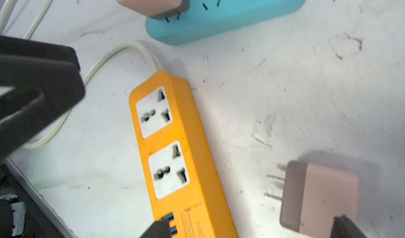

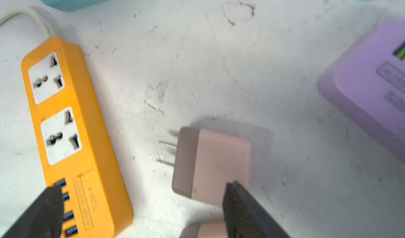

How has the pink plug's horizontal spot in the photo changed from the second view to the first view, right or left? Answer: right
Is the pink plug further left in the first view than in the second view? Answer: no
